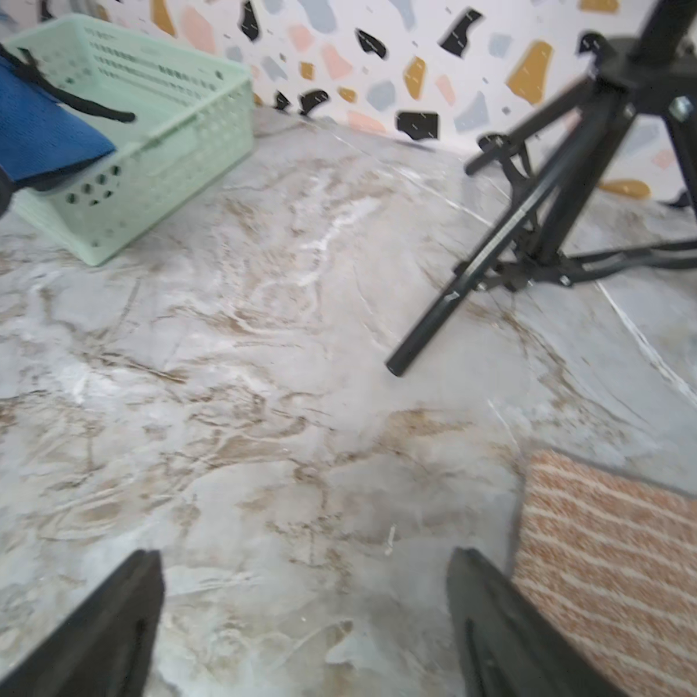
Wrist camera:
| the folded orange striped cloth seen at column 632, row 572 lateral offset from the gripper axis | 7 inches right |
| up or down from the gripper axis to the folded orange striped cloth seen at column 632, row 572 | down |
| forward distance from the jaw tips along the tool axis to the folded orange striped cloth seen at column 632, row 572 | 3 inches |
